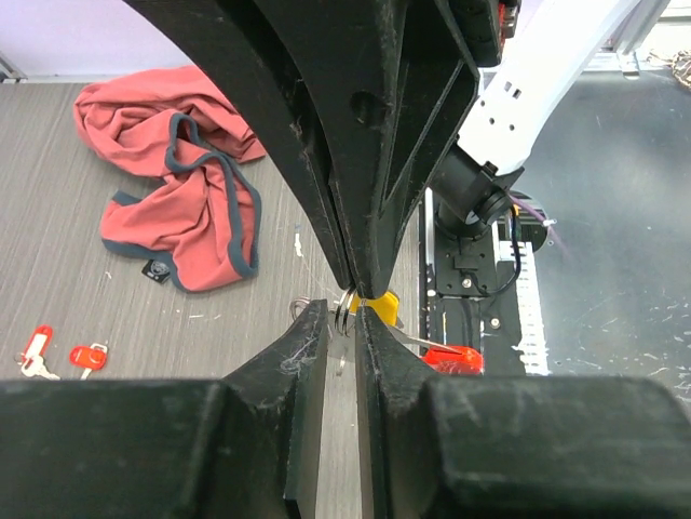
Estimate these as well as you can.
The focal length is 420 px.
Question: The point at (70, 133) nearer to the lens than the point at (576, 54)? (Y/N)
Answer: N.

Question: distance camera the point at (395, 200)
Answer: From where the picture was taken, the point at (395, 200) is about 13.3 cm away.

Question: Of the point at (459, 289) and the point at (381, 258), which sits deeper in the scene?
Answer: Of the two, the point at (459, 289) and the point at (381, 258), the farther is the point at (459, 289).

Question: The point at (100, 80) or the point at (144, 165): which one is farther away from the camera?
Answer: Of the point at (100, 80) and the point at (144, 165), the one farther from the camera is the point at (100, 80).

